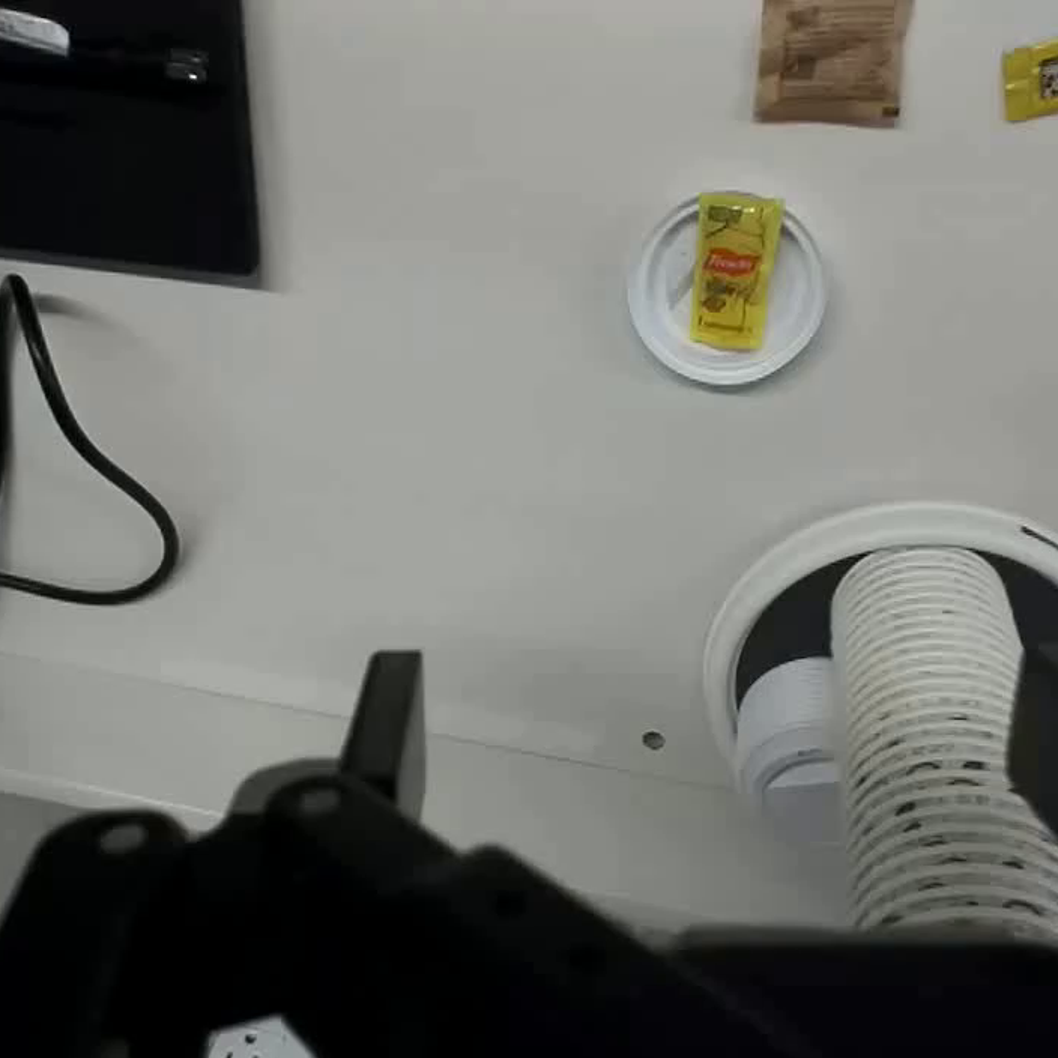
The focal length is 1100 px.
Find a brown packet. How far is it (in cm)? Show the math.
Location: (813, 87)
Edges: (760, 57), (901, 63)
Apparent size = √((901 − 760)² + (63 − 57)²) = 141 px
True size ≈ 5.9 cm
Distance from the camera = focal length × true size ÷ apparent size = 1100 × 5.9 ÷ 141 = 46.0 cm
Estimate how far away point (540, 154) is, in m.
0.519
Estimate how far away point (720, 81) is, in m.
0.487
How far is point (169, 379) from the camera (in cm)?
62.7
